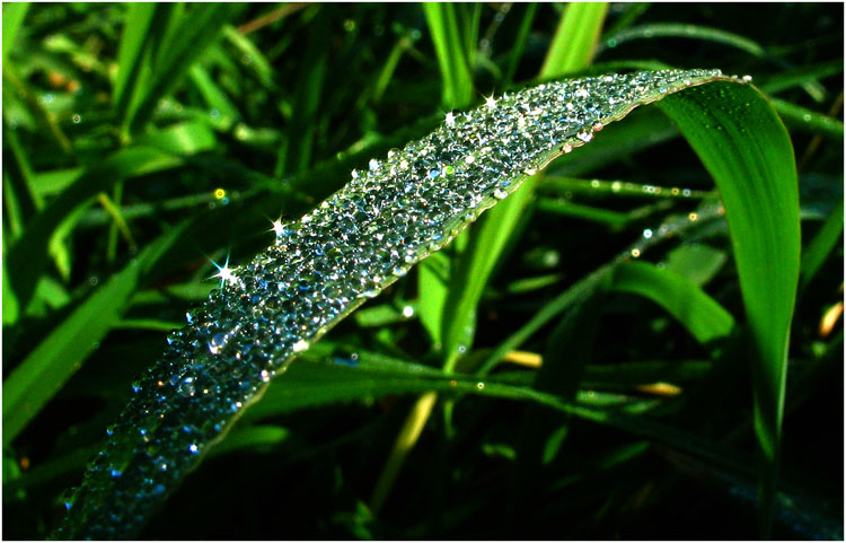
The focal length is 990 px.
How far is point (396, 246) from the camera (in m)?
0.12
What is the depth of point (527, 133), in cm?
13.0
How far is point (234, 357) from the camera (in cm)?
11.0
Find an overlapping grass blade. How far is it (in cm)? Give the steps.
Location: (254, 280)
Opposite edges: (62, 534), (722, 77)
Apparent span = sqrt((722 - 62)**2 + (534 - 77)**2) = 803 px
Real span ~ 9.0 cm
Distance from the camera = focal length * real span / apparent span = 990 * 9.0 / 803 = 11.1 cm
